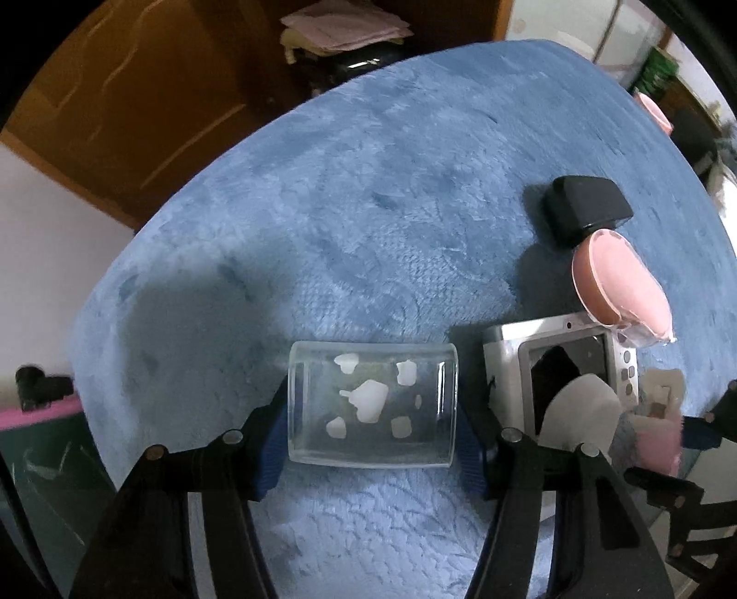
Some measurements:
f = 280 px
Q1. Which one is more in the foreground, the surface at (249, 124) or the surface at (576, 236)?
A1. The surface at (576, 236)

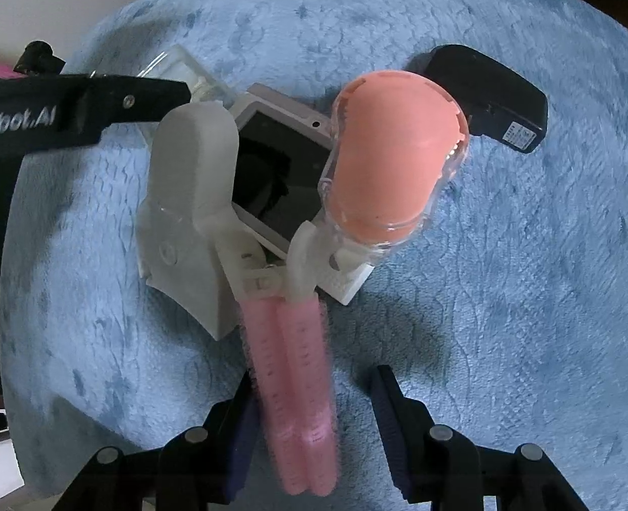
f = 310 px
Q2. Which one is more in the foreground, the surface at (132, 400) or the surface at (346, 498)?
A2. The surface at (346, 498)

